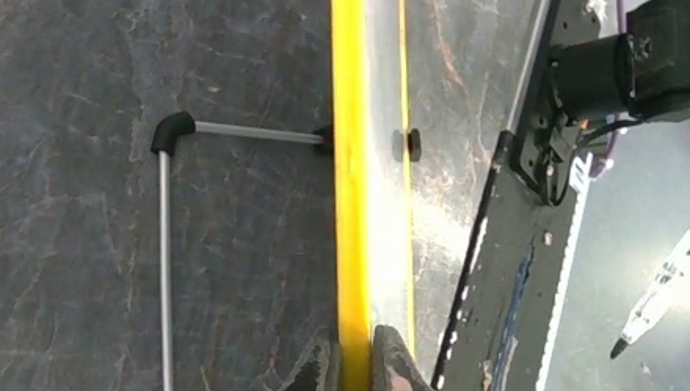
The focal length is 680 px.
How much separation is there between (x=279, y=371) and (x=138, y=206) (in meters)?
0.118

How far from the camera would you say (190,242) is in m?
0.336

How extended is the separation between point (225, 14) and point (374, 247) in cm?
25.7

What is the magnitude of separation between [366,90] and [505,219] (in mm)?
404

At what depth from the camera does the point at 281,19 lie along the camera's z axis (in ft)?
1.278

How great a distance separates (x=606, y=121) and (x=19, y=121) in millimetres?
478

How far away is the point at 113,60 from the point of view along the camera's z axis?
31.9 cm

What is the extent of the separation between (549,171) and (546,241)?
0.186 feet

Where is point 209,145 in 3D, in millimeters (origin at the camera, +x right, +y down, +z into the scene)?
(-68, -25, 349)

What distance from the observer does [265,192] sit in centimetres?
37.0

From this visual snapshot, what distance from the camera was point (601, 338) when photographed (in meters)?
0.612

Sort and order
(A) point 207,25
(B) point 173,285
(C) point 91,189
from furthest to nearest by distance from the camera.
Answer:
(A) point 207,25 > (B) point 173,285 > (C) point 91,189

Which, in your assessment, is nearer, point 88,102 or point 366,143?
point 366,143

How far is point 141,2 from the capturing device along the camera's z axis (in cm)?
33.2

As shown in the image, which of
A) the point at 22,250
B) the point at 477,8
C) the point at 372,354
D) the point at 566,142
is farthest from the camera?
the point at 566,142

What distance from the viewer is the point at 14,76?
11.36 inches

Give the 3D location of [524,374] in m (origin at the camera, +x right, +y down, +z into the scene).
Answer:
(0.141, 0.141, 0.520)

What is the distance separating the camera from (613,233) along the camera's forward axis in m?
0.646

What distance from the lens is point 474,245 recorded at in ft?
1.625

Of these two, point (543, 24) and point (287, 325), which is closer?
point (287, 325)

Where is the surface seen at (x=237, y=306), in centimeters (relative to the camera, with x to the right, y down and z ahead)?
(-5.5, 5.8, 35.0)

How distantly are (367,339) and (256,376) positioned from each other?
0.786ft
